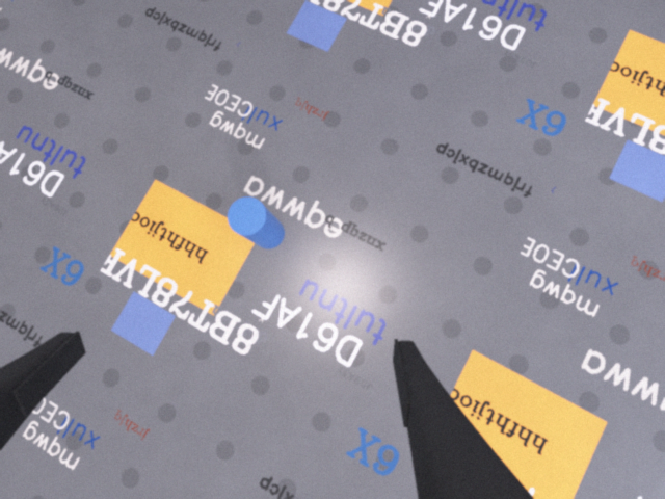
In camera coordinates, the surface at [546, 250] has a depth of 9.8 inches.
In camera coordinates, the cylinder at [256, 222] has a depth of 8.3 inches.
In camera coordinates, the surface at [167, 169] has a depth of 10.9 inches.
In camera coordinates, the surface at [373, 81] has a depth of 10.8 inches.
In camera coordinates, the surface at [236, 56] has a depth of 11.2 inches.
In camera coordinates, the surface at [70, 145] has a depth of 11.2 inches.
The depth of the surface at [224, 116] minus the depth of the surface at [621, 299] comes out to 1.5 inches.
